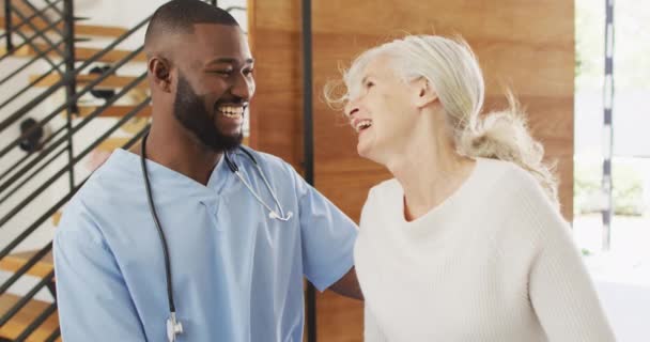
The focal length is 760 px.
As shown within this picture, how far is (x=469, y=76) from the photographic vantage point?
4.18 feet

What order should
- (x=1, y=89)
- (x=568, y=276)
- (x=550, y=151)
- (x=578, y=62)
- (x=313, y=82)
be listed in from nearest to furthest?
1. (x=568, y=276)
2. (x=313, y=82)
3. (x=550, y=151)
4. (x=1, y=89)
5. (x=578, y=62)

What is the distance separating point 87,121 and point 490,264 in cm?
125

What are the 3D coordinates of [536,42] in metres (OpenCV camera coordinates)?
(0.64, -0.39, 2.30)

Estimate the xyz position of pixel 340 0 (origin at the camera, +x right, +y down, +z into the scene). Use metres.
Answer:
(0.04, -0.42, 1.90)

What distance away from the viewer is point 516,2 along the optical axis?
226cm

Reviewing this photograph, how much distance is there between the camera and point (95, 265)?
1.26m

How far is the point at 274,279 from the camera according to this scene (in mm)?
1475

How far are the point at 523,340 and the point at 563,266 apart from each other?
0.47ft

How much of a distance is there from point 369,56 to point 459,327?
500 mm

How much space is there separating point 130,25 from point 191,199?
8.46 ft

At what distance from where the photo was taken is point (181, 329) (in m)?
1.27

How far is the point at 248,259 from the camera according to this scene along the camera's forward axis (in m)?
1.41

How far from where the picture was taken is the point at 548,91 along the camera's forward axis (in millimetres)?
2332

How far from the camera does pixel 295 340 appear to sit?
1.59 meters

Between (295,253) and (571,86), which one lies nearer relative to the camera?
(295,253)

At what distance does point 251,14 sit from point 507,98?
0.86 m

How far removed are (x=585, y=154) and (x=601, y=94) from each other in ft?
4.69

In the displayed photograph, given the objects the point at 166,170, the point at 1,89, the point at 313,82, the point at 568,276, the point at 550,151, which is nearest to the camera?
the point at 568,276

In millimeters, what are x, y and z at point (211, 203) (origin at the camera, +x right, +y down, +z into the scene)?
(-213, 61, 1424)

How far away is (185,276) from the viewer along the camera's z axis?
1.34 metres

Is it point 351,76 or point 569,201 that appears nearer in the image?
point 351,76

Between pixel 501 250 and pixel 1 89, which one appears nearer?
pixel 501 250
